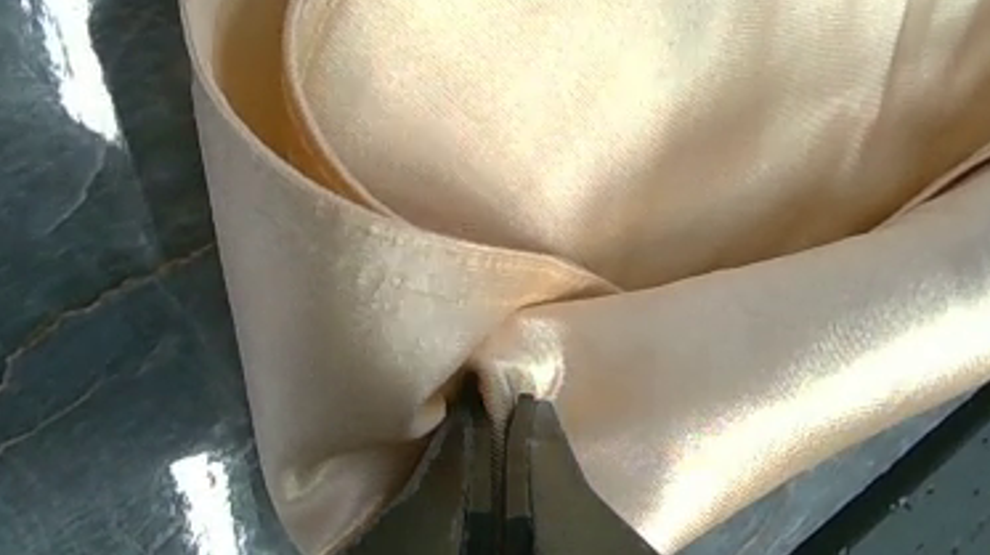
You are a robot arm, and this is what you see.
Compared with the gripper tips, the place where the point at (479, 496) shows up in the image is lower.
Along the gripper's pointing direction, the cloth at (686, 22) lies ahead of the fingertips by 0.055 m.
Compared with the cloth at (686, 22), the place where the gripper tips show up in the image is lower.
